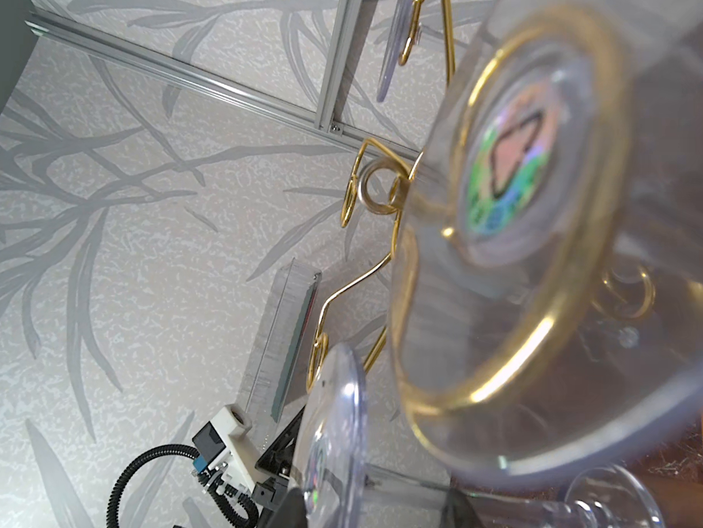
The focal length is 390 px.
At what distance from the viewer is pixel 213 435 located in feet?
1.230

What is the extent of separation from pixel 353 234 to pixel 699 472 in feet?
2.079

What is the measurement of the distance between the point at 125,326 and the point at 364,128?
1.902 ft

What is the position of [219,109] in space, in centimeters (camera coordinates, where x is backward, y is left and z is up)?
(-82.3, 27.0, 29.4)

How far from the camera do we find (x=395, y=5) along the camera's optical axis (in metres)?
0.576

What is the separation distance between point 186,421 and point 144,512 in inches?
5.66

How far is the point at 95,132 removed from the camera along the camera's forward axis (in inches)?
30.08

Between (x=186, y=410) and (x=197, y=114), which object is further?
(x=197, y=114)

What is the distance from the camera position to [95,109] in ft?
2.539

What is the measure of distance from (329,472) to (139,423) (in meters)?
0.707

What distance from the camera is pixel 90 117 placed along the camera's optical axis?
2.520 feet

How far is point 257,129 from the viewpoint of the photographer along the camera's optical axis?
832 millimetres

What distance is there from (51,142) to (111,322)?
1.090ft

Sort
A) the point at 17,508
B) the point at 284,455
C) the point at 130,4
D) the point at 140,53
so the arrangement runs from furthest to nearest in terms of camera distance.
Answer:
the point at 140,53 > the point at 130,4 > the point at 17,508 > the point at 284,455

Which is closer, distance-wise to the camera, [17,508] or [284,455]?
[284,455]

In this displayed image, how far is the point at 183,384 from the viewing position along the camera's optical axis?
0.695 meters

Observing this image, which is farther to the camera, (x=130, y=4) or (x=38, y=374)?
(x=130, y=4)

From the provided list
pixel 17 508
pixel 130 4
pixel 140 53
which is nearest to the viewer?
pixel 17 508

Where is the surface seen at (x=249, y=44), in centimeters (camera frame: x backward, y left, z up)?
(-71.4, 17.9, 36.3)

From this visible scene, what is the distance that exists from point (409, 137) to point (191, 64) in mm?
454

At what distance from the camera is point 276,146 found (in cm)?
83.1

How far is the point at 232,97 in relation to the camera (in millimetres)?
819

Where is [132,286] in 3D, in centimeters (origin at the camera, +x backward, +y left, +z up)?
(-71.4, 39.1, -4.0)
